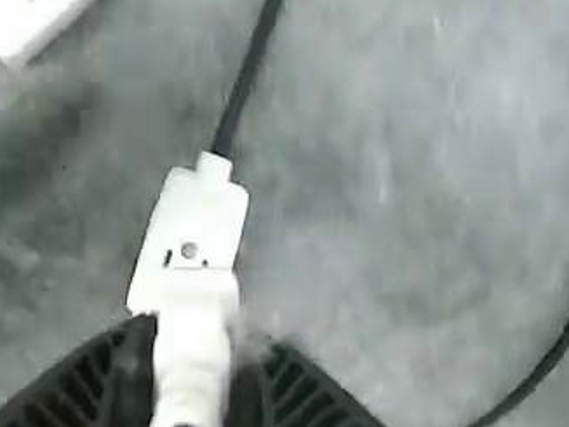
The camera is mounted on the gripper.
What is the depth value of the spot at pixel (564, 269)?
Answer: 11.2 in
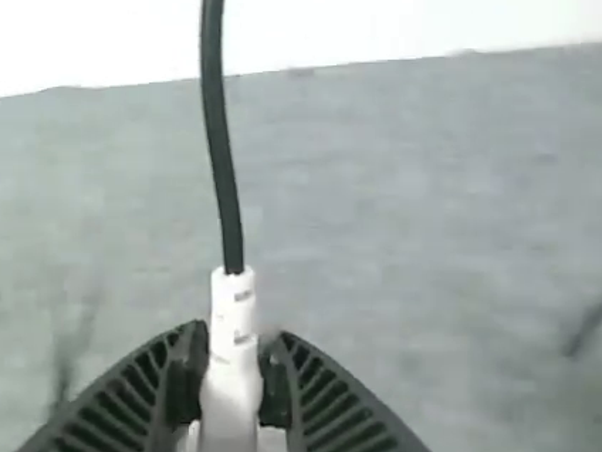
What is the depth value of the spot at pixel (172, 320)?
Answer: 14.2 in
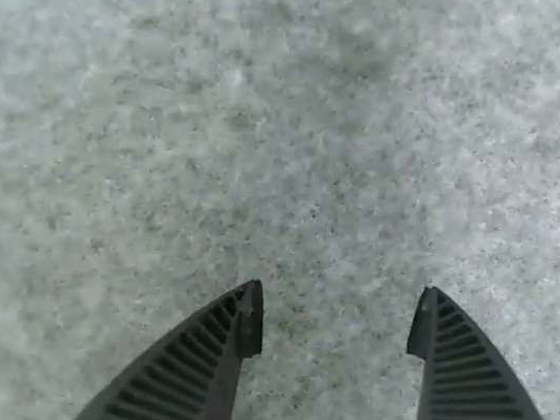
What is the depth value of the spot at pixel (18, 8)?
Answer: 5.4 in
